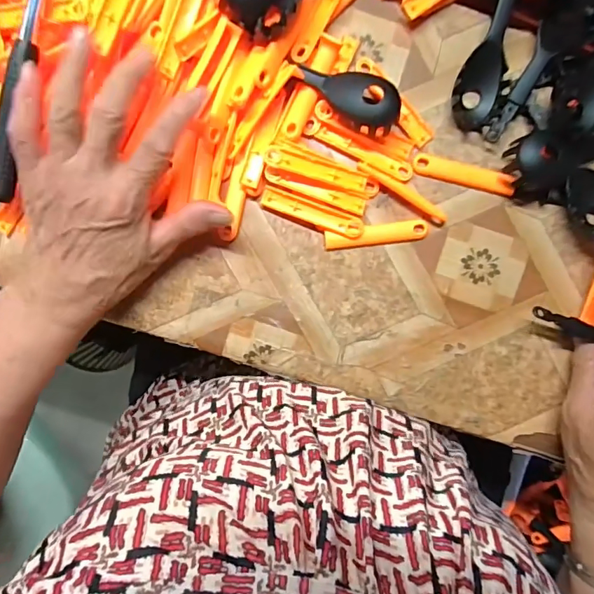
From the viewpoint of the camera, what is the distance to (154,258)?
310 millimetres

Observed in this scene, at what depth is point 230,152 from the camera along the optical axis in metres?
0.325

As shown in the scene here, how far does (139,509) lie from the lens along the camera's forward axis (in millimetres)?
209

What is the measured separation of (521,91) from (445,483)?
0.898 ft

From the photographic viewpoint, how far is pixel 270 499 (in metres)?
0.225

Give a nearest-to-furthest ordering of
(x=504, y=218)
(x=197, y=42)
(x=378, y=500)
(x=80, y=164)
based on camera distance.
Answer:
(x=378, y=500) → (x=80, y=164) → (x=197, y=42) → (x=504, y=218)

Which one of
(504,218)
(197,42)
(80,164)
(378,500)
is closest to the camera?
(378,500)

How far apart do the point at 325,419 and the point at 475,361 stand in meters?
0.127

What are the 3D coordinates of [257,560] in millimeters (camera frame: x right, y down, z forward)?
(-17, 112, 192)

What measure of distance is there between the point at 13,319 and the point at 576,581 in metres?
0.429

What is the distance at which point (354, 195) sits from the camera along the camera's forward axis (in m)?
0.331

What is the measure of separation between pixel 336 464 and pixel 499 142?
25.6 cm

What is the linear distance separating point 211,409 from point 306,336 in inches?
3.42

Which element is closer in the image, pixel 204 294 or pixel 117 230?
pixel 117 230

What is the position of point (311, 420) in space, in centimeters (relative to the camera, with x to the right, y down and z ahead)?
(1.0, 8.4, 30.8)

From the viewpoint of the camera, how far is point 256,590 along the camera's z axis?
182 mm

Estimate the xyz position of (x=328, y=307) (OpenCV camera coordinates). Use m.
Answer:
(0.024, 0.008, 0.341)

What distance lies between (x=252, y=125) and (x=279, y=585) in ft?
0.901

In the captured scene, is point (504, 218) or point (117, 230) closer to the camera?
point (117, 230)

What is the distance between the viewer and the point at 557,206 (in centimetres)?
34.1

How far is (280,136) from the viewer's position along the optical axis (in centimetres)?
32.4

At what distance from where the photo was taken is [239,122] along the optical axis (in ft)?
1.065
